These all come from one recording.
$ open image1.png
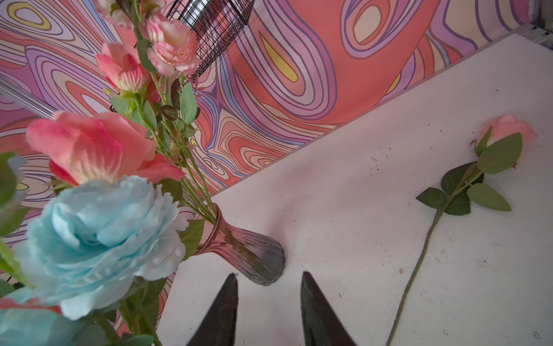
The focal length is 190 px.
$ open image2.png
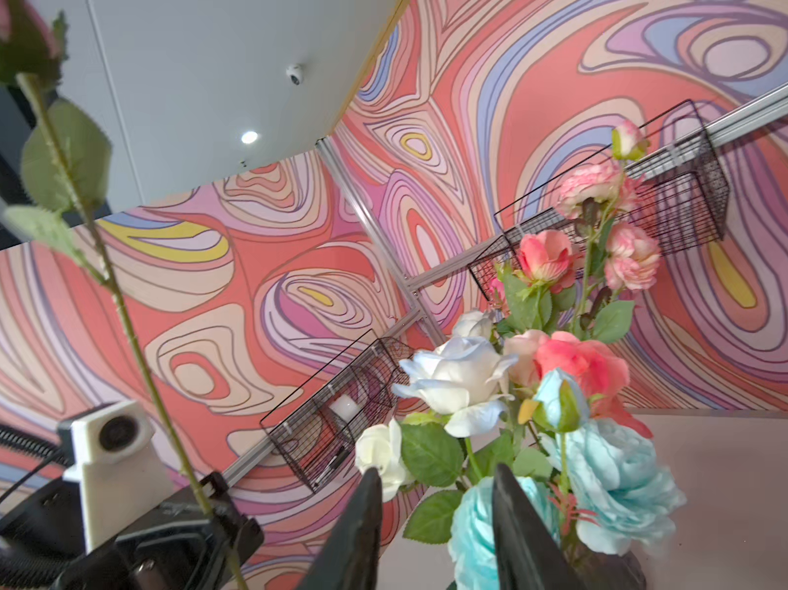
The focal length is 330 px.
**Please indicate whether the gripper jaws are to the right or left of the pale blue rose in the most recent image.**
Left

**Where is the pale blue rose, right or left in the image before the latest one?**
Left

